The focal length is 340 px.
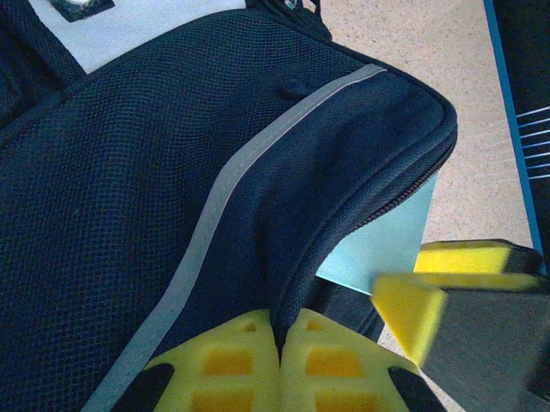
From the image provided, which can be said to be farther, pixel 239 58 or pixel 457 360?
pixel 239 58

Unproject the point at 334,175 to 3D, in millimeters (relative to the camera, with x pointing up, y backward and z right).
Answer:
(10, -108, 19)

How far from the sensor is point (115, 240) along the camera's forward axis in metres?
0.132

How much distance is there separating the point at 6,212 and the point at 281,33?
0.157 metres

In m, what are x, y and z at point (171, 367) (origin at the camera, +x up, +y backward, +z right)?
(-0.030, -0.062, -0.019)

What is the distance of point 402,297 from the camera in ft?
0.448

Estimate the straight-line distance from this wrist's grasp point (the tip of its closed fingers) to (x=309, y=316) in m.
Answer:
0.013

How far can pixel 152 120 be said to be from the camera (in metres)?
0.159

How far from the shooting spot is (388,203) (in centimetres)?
10.3

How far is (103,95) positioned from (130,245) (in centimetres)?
7.4

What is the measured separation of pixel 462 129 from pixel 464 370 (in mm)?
429

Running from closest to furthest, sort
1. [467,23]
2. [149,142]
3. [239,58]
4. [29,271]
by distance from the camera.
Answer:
[29,271] → [149,142] → [239,58] → [467,23]

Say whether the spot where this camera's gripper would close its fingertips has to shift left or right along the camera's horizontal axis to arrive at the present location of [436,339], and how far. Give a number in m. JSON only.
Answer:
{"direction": "right", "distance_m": 0.060}

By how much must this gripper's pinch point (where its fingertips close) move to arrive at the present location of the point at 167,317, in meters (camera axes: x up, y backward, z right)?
(-0.008, -0.034, -0.042)

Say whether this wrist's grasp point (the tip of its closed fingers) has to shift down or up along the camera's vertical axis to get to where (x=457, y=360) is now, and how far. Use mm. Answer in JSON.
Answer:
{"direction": "down", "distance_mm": 24}

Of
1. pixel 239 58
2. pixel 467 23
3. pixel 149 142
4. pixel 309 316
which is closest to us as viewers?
pixel 309 316

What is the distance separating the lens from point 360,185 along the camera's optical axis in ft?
0.317

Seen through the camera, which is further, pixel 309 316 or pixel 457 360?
pixel 457 360

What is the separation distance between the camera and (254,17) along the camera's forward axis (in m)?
0.191

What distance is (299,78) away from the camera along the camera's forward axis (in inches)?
6.76

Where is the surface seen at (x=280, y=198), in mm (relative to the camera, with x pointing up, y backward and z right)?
(3, -123, 2)

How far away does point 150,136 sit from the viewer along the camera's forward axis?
15.6 cm

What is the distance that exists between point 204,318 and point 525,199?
64.3cm

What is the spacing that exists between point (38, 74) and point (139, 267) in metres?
0.113

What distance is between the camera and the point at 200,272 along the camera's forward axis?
0.428ft

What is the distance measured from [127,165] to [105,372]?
81 millimetres
